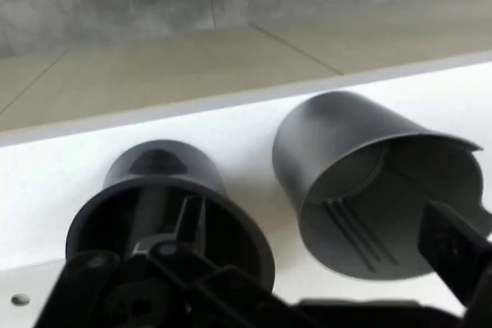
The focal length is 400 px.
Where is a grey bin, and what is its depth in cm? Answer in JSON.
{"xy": [364, 165], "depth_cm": 48.3}
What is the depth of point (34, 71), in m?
0.85
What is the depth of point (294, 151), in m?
0.41
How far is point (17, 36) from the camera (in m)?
1.15
